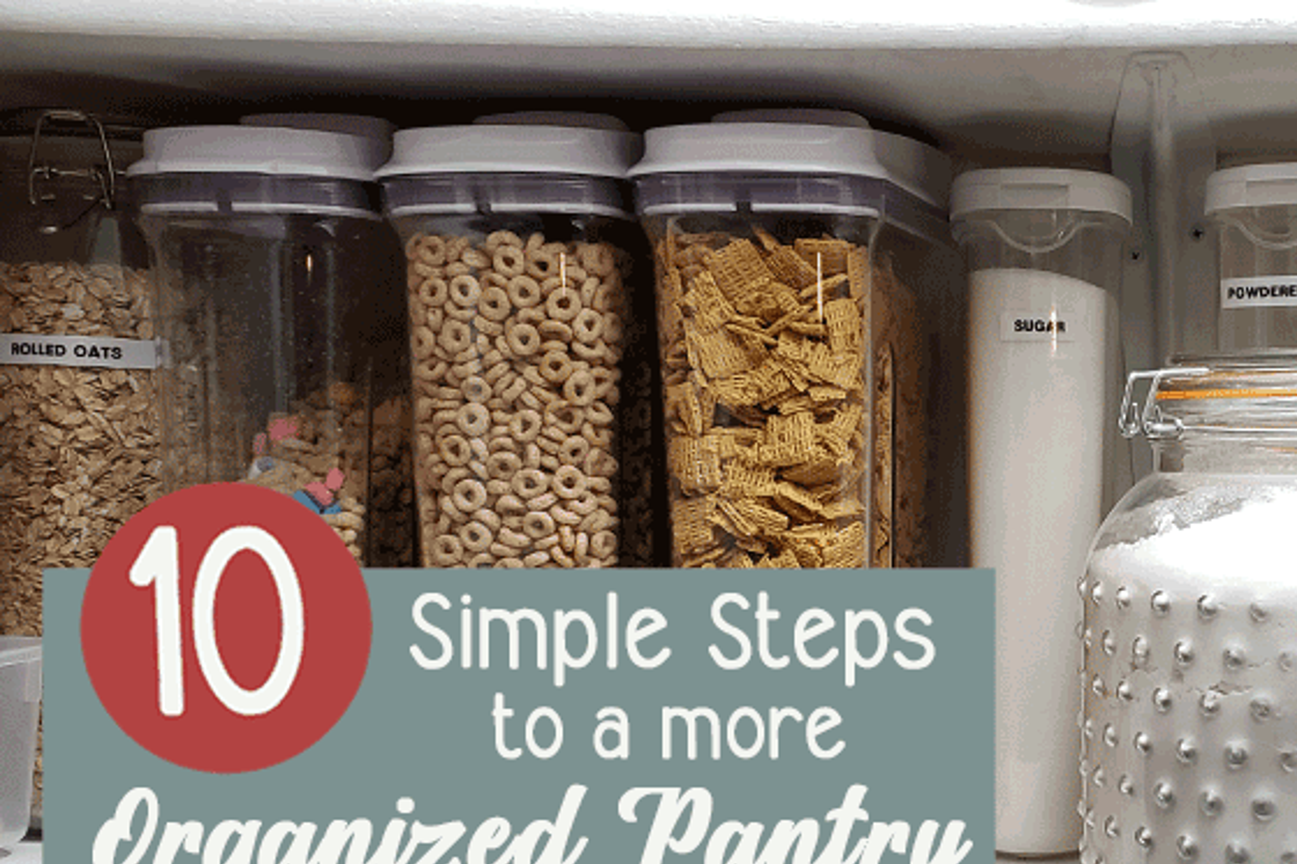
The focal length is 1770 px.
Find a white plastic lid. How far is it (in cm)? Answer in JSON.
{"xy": [797, 149], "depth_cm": 72.9}
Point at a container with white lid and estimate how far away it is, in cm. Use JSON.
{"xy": [1041, 457], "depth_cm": 76.9}
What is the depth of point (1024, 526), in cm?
77.3
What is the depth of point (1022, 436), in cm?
76.9
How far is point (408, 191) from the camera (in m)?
0.746
